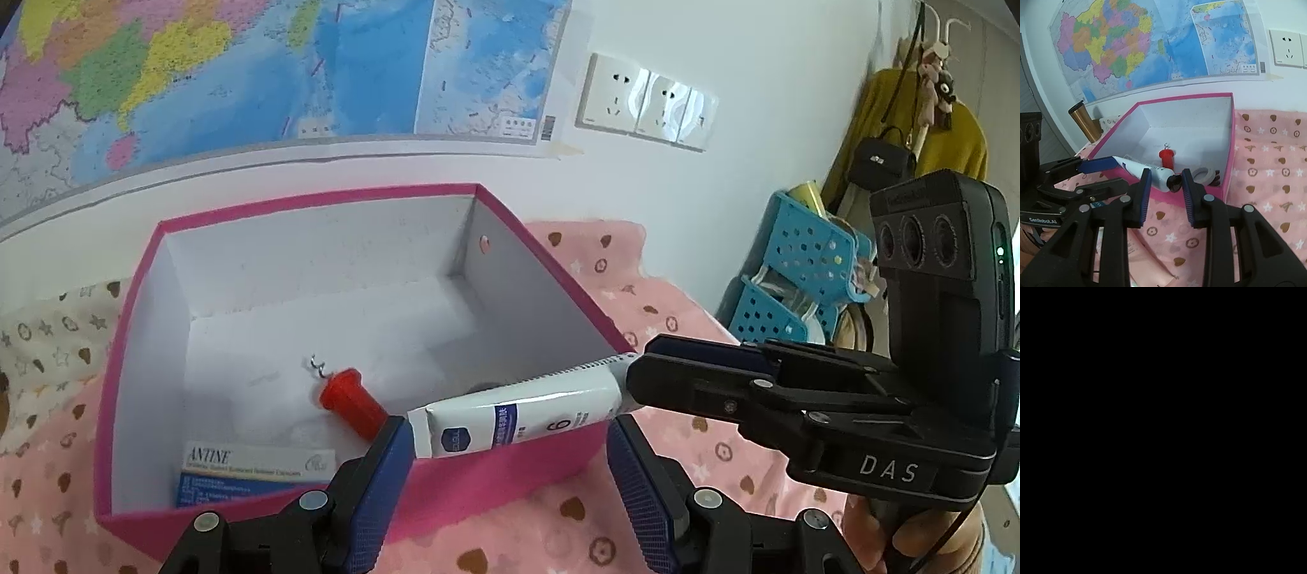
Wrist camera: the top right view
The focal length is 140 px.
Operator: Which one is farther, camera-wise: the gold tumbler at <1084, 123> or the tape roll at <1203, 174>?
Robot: the gold tumbler
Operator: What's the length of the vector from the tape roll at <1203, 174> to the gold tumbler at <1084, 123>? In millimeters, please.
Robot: 528 mm
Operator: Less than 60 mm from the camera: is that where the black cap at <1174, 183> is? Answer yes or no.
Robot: no
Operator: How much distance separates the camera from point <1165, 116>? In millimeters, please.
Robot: 416 mm
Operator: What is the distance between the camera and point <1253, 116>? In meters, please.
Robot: 0.285 m
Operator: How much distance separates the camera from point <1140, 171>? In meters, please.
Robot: 0.140 m
